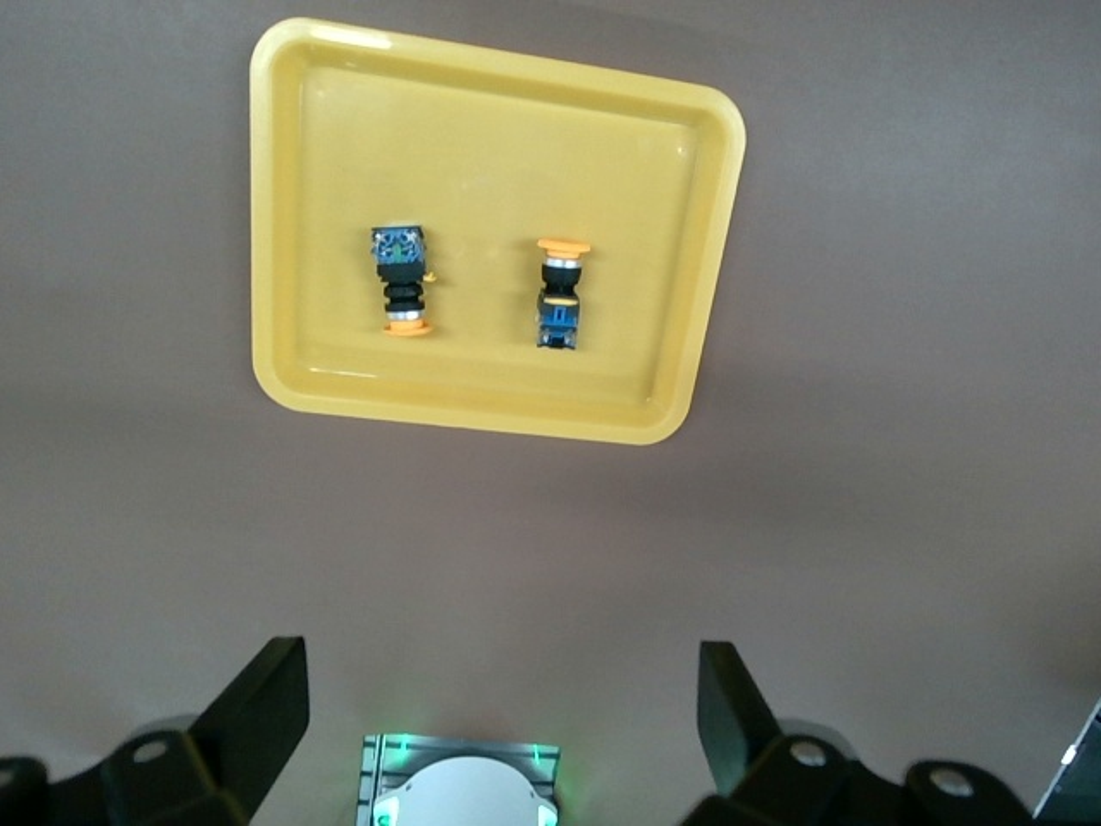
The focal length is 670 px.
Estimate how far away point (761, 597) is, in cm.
63.2
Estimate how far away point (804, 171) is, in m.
0.50
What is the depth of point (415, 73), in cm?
45.0
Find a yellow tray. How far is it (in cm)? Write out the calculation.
Position in the image: (499, 150)
Endpoints: (252, 205), (715, 283)
Apparent span = sqrt((715 - 252)^2 + (283 - 205)^2) = 470 px
True span ≈ 33.4 cm
Depth = focal length * true span / apparent span = 670 * 33.4 / 470 = 47.6 cm
